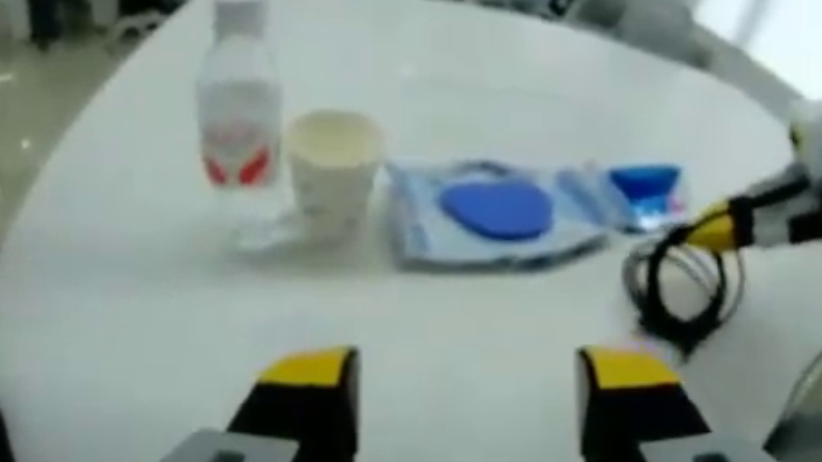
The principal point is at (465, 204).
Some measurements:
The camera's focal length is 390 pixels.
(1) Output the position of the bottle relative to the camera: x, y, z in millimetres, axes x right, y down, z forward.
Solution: (-120, -52, 176)
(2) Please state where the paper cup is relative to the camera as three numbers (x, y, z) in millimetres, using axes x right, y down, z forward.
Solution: (-88, -31, 248)
